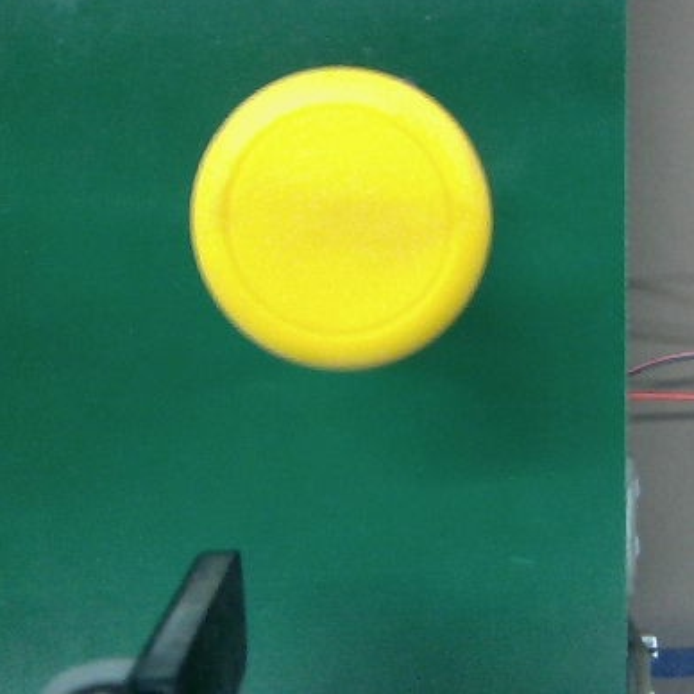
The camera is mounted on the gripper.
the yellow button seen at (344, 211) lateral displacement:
left: 1 inch
